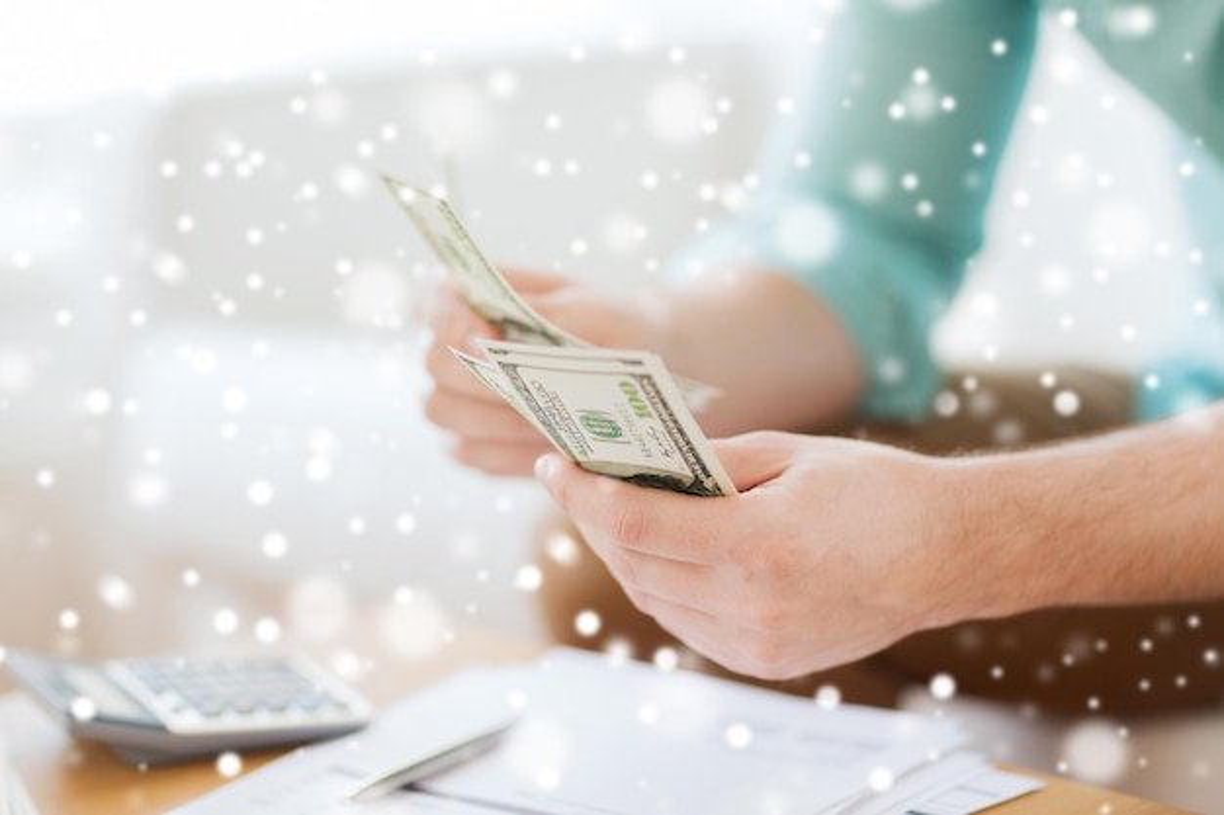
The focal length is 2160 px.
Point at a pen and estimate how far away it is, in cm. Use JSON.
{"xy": [433, 763], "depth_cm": 80.5}
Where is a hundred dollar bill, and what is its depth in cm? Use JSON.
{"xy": [493, 282], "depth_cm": 85.3}
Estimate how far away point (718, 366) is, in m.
1.051
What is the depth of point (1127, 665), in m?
1.079
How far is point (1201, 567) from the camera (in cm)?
87.0
